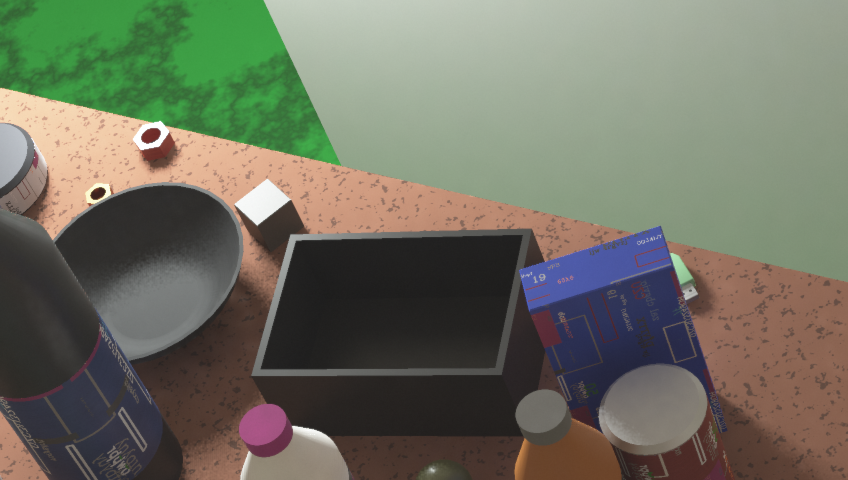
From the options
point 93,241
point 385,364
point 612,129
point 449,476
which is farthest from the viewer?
point 612,129

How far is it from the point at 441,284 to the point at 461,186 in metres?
0.706

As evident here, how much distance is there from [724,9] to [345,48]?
0.449 m

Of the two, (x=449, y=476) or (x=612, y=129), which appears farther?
(x=612, y=129)

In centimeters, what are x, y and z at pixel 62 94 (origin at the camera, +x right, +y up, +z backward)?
(-48.1, 19.4, -330.3)

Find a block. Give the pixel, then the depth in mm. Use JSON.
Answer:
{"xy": [269, 215], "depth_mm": 1791}

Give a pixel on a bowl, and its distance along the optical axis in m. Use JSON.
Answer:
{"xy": [155, 263], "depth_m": 1.832}

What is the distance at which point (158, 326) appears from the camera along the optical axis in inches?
70.56

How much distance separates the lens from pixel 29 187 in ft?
6.226

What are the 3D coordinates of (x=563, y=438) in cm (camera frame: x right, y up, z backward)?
(8.0, -11.4, -142.2)

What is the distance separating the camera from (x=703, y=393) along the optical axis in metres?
1.479

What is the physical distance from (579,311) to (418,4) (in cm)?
76.8

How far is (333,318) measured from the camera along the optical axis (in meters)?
1.752

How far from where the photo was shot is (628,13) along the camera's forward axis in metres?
2.072

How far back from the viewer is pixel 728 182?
7.221ft

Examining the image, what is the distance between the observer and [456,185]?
2428 mm

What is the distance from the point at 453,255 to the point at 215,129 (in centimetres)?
152.1

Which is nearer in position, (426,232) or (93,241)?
(426,232)

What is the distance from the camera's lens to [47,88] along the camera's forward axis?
10.889ft
